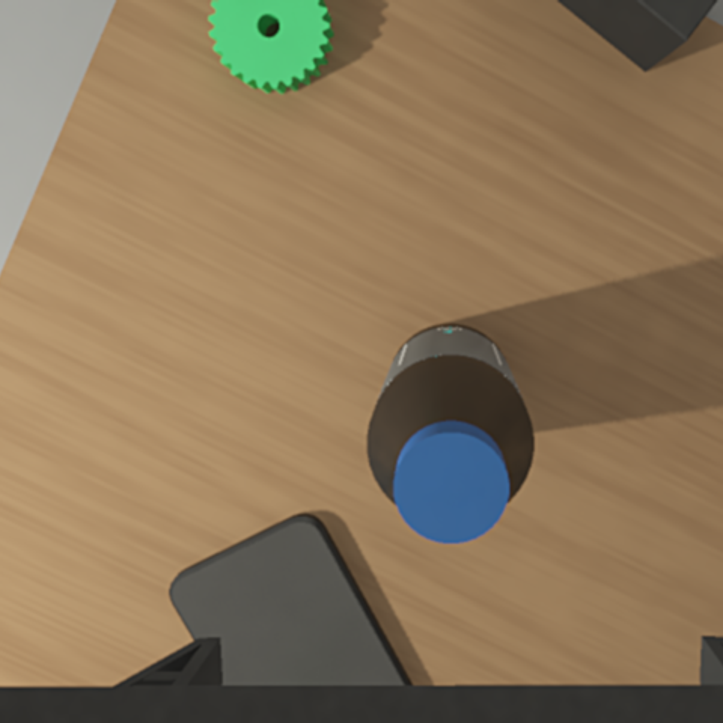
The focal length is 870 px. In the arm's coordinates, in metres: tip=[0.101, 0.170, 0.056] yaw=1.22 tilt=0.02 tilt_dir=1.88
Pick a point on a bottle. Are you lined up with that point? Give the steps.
Bottle: at (451, 431)
Going straight down, the gripper lands at: (454, 458)
Offset right in the image ≈ -0.001 m
Offset up in the image ≈ 0.007 m
Image right, in the arm's axes = (cos(yaw), sin(yaw)) = (cos(1.22), sin(1.22)) = (0.344, 0.939)
Image up, in the arm's axes = (-sin(yaw), cos(yaw)) = (-0.939, 0.344)
Move = offset right · image right + offset up · image up = -0.001 · (0.344, 0.939) + 0.007 · (-0.939, 0.344) = (-0.007, 0.001) m
Target = tip + move = (0.101, 0.170) + (-0.007, 0.001) = (0.094, 0.171) m
Length of the move = √((-0.007)² + 0.001²) = 0.007 m
Lined up (within 0.02 m)? 0.007 < 0.02, so yes
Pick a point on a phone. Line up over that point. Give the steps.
Phone: at (286, 612)
Going straight down, the gripper lands at: (454, 458)
Offset right in the image ≈ -0.073 m
Offset up in the image ≈ -0.107 m
Image right, in the arm's axes = (cos(yaw), sin(yaw)) = (cos(1.22), sin(1.22)) = (0.344, 0.939)
Image up, in the arm's axes = (-sin(yaw), cos(yaw)) = (-0.939, 0.344)
Move = offset right · image right + offset up · image up = -0.073 · (0.344, 0.939) + (-0.107) · (-0.939, 0.344) = (0.075, -0.105) m
Target = tip + move = (0.101, 0.170) + (0.075, -0.105) = (0.176, 0.065) m
Length of the move = √(0.075² + (-0.105)²) = 0.129 m
Lined up to begin with (within 0.02 m)? 0.129 ≥ 0.02, so no
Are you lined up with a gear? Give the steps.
Gear: at (274, 53)
Going straight down, the gripper lands at: (454, 458)
Offset right in the image ≈ -0.067 m
Offset up in the image ≈ 0.126 m
Image right, in the arm's axes = (cos(yaw), sin(yaw)) = (cos(1.22), sin(1.22)) = (0.344, 0.939)
Image up, in the arm's axes = (-sin(yaw), cos(yaw)) = (-0.939, 0.344)
Move = offset right · image right + offset up · image up = -0.067 · (0.344, 0.939) + 0.126 · (-0.939, 0.344) = (-0.141, -0.020) m
Target = tip + move = (0.101, 0.170) + (-0.141, -0.020) = (-0.040, 0.150) m
Length of the move = √((-0.141)² + (-0.020)²) = 0.142 m
Lined up (within 0.02 m)? 0.142 ≥ 0.02, so no
